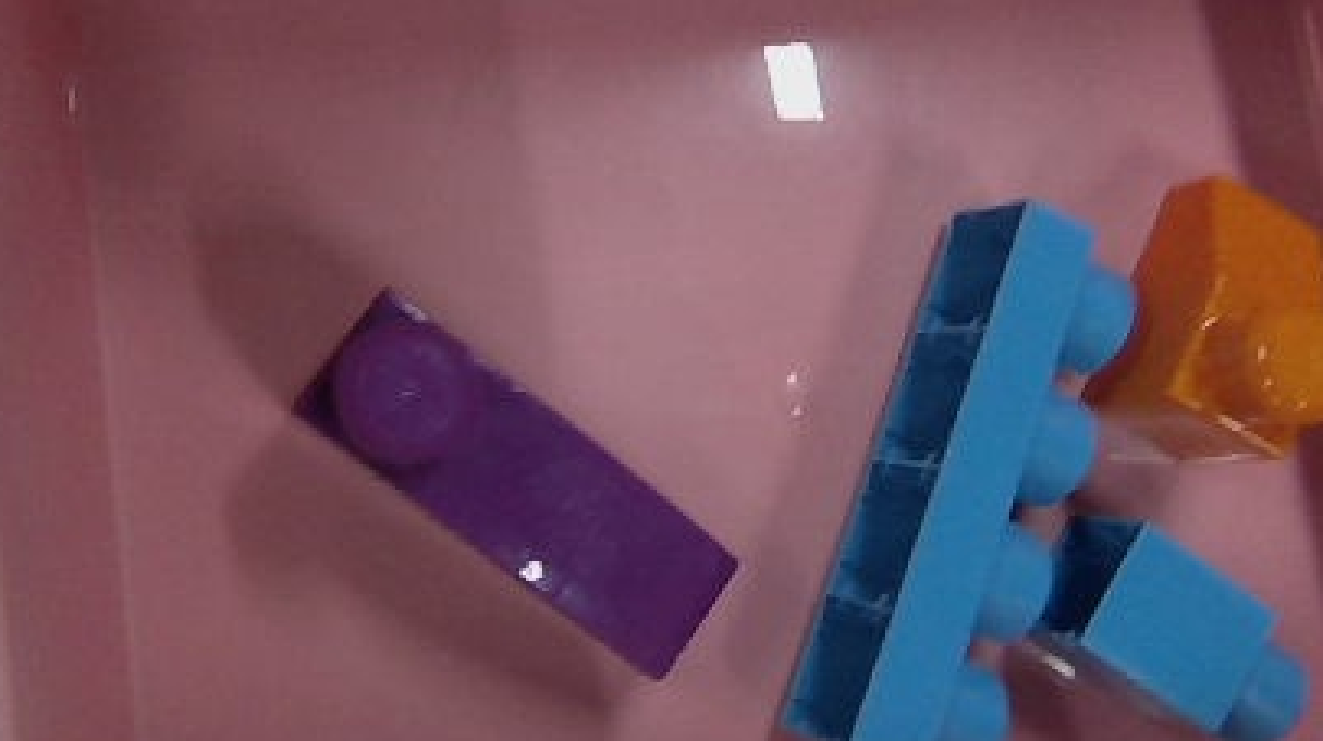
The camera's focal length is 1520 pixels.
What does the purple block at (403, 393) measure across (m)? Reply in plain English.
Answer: The real width of the purple block at (403, 393) is roughly 0.030 m.
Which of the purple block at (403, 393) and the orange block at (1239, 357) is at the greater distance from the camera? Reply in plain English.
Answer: Of the purple block at (403, 393) and the orange block at (1239, 357), the one farther from the camera is the orange block.
